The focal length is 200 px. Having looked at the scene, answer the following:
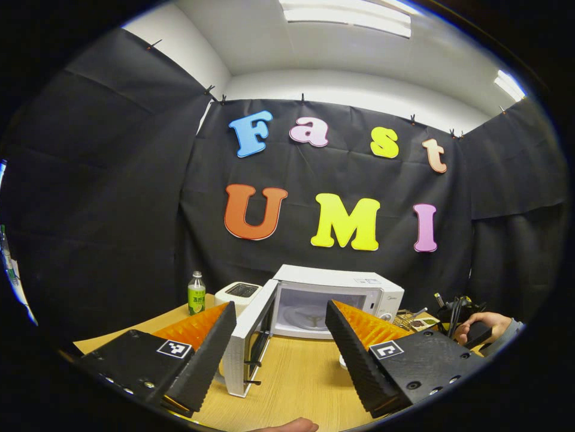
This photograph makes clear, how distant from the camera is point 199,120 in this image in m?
0.966

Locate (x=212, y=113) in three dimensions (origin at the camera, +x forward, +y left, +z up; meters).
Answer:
(1.038, 0.496, 0.780)

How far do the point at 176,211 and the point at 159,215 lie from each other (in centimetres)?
11.9

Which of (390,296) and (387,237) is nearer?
(390,296)

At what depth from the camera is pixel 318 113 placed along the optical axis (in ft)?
3.363

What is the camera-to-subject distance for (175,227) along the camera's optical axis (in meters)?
0.893

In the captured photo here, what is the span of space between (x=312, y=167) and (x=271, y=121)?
0.429 m

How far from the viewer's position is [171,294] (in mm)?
831

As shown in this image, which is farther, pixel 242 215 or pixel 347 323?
pixel 242 215

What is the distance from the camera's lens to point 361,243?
883 mm

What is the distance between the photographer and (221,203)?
95.0 cm

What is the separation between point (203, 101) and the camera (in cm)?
94.7

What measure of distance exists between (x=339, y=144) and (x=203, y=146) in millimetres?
791

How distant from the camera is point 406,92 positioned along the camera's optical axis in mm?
1105

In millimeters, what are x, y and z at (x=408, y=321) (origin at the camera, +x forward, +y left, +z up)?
(517, -467, -458)

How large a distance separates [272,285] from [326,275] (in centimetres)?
24.5

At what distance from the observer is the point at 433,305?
0.766m

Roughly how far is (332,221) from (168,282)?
0.940 metres

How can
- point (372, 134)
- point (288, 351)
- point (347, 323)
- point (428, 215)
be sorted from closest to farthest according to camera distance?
point (347, 323) → point (288, 351) → point (428, 215) → point (372, 134)

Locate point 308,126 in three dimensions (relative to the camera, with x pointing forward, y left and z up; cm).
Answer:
(101.7, -12.5, 60.2)

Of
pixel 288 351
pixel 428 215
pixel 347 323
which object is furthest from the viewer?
pixel 428 215

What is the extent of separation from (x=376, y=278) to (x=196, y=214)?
902 mm

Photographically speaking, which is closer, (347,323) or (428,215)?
(347,323)
